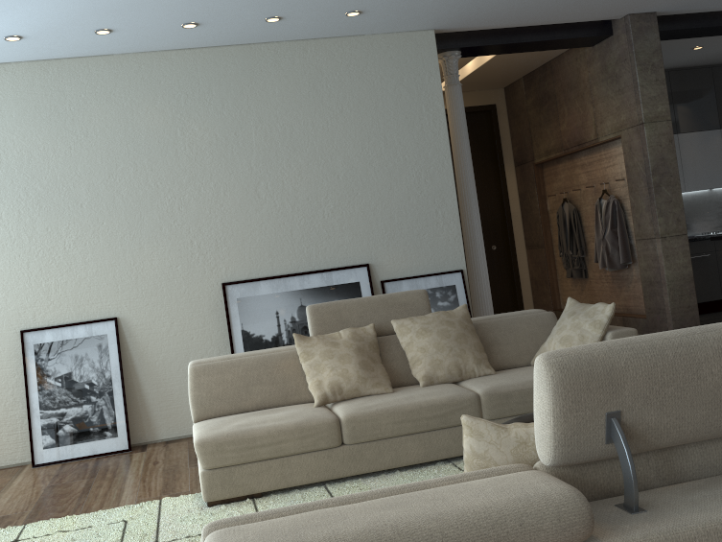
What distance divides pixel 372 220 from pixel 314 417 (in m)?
2.61

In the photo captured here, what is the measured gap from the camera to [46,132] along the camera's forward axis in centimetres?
637

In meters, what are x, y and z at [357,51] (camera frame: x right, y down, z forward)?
(-0.03, -1.79, 6.87)

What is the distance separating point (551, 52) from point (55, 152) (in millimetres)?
4947

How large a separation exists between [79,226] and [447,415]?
10.9 ft

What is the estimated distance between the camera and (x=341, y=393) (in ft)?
16.1

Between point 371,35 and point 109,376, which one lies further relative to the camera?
point 371,35

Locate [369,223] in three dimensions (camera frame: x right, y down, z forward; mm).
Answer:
(69, -389, 6880)

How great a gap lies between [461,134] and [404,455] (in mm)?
3655

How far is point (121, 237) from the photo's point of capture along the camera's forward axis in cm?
647

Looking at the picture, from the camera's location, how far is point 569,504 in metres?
1.68

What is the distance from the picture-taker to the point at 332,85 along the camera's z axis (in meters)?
6.83

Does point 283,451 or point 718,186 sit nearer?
point 283,451

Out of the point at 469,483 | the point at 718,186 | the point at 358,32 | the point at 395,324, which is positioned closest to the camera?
the point at 469,483

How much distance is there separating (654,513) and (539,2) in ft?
18.1

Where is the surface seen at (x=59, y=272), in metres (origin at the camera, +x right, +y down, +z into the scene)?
(-2.27, 0.01, 6.38)

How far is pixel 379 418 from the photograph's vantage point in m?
4.61

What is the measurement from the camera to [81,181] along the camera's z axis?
6417mm

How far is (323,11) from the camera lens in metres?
6.08

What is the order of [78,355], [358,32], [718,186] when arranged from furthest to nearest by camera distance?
1. [718,186]
2. [358,32]
3. [78,355]

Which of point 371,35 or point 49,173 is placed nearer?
point 49,173

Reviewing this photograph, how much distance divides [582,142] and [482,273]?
2.02 metres

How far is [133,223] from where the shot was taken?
21.3 ft
